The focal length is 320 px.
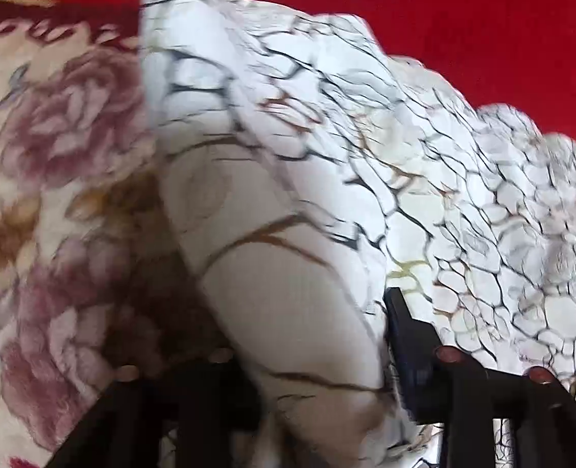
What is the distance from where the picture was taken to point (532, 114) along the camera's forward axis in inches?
12.60

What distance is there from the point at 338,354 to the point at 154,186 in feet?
0.494

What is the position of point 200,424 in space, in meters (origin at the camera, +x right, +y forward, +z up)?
(-0.020, 0.057, -0.041)

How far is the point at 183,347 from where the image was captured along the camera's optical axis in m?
0.148

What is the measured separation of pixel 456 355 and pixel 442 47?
1.189ft

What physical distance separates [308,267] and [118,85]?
22.2cm

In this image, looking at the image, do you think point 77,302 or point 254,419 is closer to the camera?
point 254,419

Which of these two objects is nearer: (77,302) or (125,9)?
(77,302)

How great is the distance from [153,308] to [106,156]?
101 millimetres

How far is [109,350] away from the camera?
0.133 metres

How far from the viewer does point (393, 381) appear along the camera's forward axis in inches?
3.26

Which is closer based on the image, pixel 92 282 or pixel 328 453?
pixel 328 453

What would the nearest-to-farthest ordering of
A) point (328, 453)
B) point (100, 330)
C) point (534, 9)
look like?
point (328, 453) < point (100, 330) < point (534, 9)

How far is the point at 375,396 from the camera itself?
0.246 ft

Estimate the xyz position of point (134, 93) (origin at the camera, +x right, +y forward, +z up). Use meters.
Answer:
(-0.121, 0.201, 0.103)

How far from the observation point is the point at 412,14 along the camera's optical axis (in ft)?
0.902

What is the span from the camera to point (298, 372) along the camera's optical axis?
0.240ft

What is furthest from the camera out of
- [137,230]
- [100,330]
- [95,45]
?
[95,45]

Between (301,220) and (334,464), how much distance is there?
70 mm

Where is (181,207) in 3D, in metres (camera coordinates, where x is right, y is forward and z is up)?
(-0.029, 0.081, 0.007)

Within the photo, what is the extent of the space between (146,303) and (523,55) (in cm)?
49.5

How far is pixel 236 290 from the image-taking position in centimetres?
7.7

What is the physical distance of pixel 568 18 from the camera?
239 millimetres
